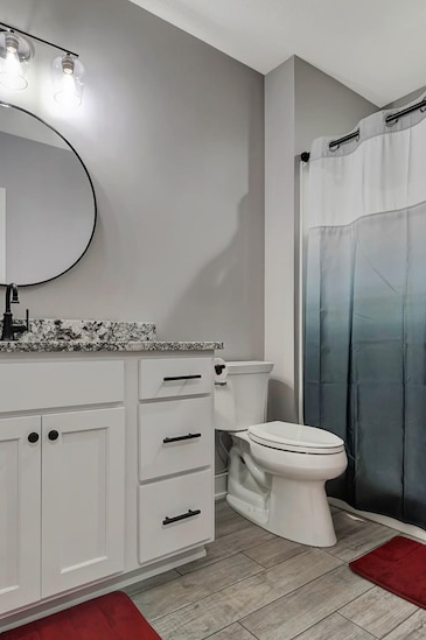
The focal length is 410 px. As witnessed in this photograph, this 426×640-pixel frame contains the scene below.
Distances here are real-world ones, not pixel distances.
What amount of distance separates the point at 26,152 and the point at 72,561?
1473 millimetres

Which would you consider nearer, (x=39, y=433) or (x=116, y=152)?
(x=39, y=433)

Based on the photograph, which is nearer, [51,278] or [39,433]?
[39,433]

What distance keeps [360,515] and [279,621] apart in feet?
3.08

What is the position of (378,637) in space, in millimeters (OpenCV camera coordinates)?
(480, 933, 1156)

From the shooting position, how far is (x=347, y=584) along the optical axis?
1398 millimetres

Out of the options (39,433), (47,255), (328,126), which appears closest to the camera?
(39,433)

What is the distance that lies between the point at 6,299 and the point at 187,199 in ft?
3.43

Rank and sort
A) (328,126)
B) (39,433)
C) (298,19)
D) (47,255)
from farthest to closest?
(328,126)
(298,19)
(47,255)
(39,433)

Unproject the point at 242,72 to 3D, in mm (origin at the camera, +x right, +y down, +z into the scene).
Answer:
(144, -1334, 2379)

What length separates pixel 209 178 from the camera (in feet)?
7.16

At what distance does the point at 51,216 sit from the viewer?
163cm

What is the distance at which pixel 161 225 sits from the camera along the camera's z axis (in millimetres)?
1976

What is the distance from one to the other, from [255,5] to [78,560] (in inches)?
94.7

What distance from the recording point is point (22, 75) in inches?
63.1

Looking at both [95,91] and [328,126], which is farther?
[328,126]

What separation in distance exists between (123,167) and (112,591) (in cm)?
170

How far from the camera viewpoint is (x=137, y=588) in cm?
133

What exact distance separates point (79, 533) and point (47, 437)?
32 centimetres

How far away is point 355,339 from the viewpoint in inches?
80.7

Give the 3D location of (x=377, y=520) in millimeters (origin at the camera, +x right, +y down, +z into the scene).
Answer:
(771, 962, 1923)

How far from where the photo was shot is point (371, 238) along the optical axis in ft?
6.68

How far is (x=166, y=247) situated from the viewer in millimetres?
1984
